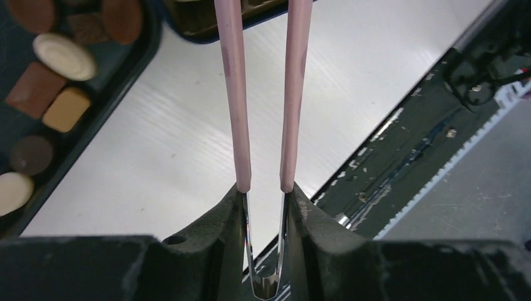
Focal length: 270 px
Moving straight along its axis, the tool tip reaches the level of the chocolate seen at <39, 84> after 7.2 cm.
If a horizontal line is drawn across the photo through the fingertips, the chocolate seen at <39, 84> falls above it.
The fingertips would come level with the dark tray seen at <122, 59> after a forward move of 10.3 cm.
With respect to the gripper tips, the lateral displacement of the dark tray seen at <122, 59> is 10.9 cm to the left.
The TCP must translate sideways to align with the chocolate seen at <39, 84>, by 15.5 cm to the left.
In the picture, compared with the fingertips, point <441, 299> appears lower.
